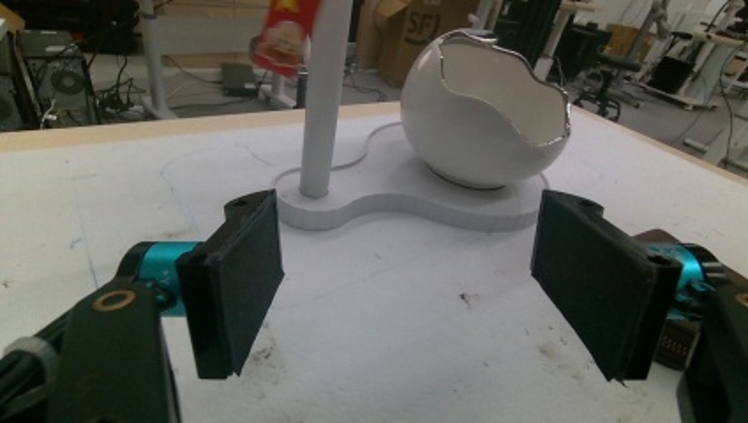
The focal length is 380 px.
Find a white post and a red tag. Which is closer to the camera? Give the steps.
White post: at (334, 18), depth ≈ 20.2 cm
Red tag: at (290, 22), depth ≈ 17.2 cm
Depths: 17.2 < 20.2
Answer: red tag
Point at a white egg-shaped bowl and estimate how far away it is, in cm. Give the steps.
Position in the image: (487, 127)
Endpoints: (415, 64), (545, 167)
Size in the image = sqrt((545 - 415)^2 + (167 - 64)^2) = 166 px
Real size ≈ 12.2 cm
Distance = focal length * real size / size in the image = 380 * 12.2 / 166 = 27.9 cm
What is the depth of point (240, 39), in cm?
226.6
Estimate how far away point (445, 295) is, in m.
0.228
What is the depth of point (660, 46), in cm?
350.2
